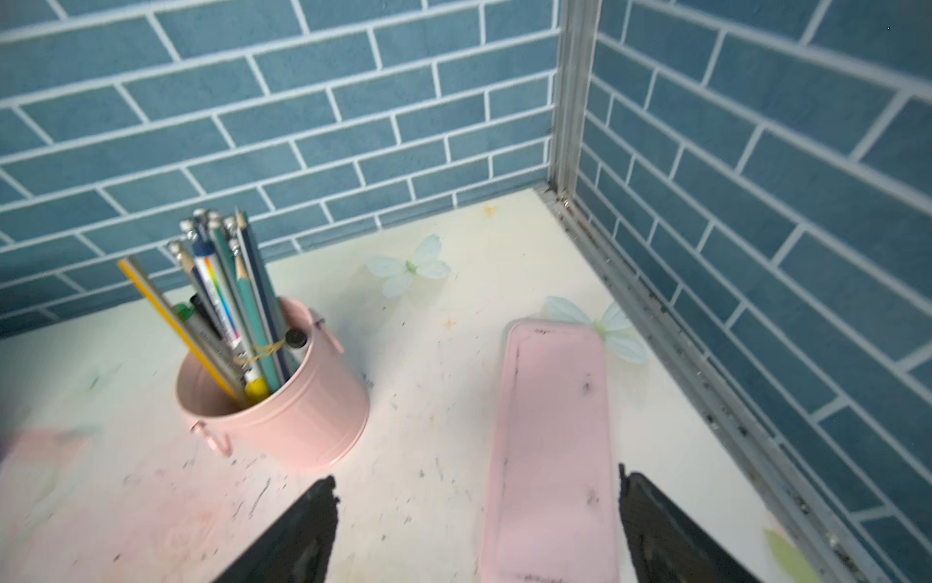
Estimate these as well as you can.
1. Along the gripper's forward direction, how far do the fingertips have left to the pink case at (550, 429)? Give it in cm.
13.3 centimetres
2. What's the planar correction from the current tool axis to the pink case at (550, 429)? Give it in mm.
right: 63 millimetres, then down: 117 millimetres
